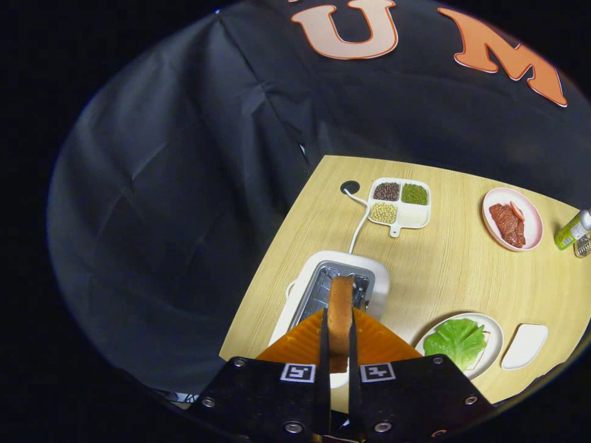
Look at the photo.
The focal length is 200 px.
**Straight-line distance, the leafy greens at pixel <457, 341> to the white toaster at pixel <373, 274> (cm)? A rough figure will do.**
25 cm

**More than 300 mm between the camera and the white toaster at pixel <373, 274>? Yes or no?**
No

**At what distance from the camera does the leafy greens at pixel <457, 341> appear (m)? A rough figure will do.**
0.21 m

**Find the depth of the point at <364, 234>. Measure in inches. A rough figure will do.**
18 in

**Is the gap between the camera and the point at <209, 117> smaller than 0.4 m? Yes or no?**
No

